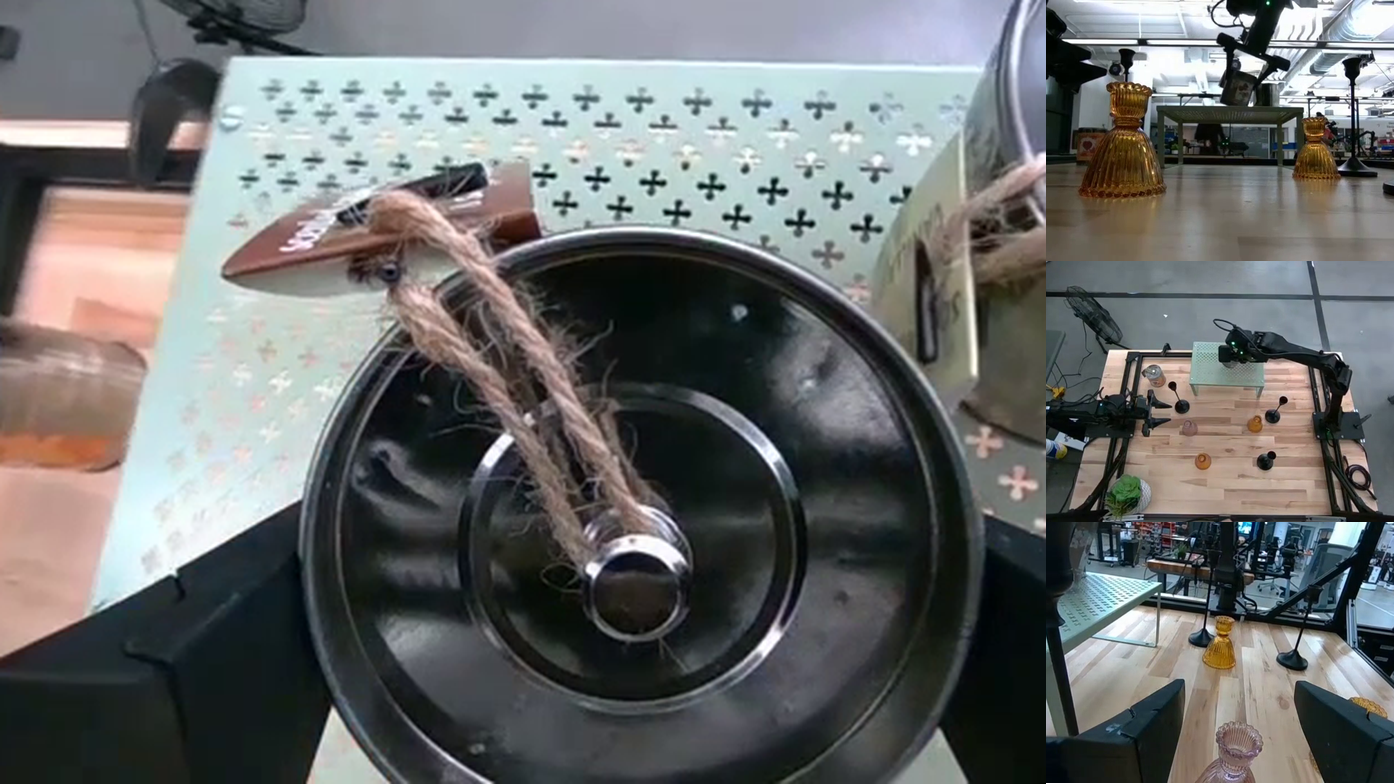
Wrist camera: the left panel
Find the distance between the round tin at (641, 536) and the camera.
3.3 inches
